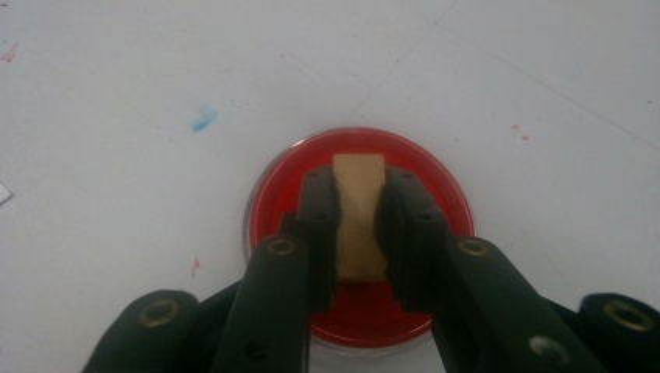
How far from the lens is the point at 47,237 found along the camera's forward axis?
4.75 inches

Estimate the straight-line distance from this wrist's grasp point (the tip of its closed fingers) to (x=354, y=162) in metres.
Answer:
0.019

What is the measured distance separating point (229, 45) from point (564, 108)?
0.160m

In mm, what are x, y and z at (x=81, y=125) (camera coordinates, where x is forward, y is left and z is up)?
(139, 102, 26)

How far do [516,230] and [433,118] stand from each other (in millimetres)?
58

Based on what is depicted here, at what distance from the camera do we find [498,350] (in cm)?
5.0

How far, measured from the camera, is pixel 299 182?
11.9 cm

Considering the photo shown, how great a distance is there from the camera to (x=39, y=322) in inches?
4.33

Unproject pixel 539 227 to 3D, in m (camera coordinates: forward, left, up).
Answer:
(0.133, -0.084, -0.016)

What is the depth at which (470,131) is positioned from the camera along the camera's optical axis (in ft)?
0.489

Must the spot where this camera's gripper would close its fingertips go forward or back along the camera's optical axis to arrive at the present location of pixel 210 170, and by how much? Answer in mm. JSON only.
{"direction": "forward", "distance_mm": 22}

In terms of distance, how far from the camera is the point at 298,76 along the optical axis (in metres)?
0.155

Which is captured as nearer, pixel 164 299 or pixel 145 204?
pixel 164 299

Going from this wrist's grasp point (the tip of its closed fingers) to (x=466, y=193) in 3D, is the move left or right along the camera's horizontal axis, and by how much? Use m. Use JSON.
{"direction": "right", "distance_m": 0.047}

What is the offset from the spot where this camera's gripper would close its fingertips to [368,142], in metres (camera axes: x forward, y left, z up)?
(0.014, -0.006, 0.025)

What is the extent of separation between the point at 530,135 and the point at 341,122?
84mm

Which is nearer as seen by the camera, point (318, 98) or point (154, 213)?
point (154, 213)

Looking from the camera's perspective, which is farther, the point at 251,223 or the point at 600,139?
the point at 600,139

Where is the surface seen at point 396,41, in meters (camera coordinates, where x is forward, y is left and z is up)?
(0.167, -0.034, 0.073)

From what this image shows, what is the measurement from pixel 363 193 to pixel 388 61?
90 millimetres

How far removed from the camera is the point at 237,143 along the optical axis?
140 millimetres

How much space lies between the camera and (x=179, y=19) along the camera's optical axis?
16.4 centimetres

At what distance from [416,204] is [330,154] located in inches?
1.92

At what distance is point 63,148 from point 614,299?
179 mm

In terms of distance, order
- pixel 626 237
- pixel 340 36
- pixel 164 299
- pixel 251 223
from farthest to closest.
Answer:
1. pixel 340 36
2. pixel 626 237
3. pixel 251 223
4. pixel 164 299

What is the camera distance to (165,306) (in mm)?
61

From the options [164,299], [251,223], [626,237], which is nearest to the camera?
[164,299]
